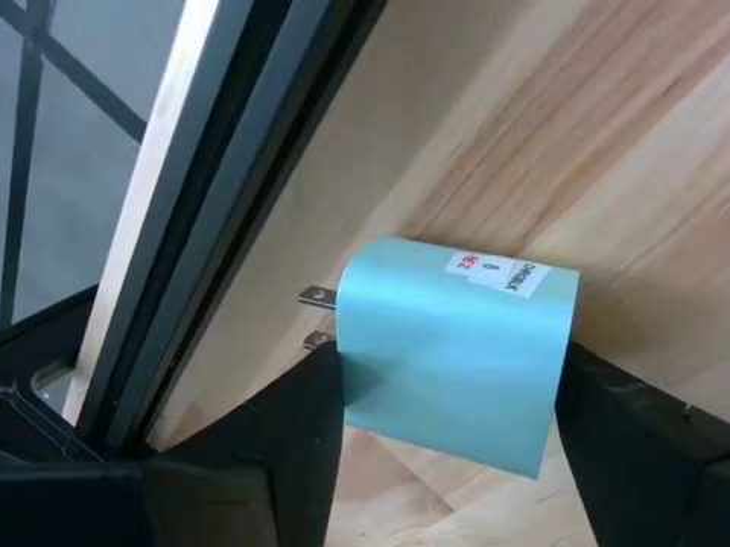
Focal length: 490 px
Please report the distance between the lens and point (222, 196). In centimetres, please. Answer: 11.0cm.
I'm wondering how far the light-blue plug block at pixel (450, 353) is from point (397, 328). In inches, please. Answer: 0.4in.
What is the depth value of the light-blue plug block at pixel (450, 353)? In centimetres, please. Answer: 9.3cm.
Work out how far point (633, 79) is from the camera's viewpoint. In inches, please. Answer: 3.0in.
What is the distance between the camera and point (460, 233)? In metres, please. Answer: 0.102m.
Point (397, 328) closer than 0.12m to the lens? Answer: Yes.
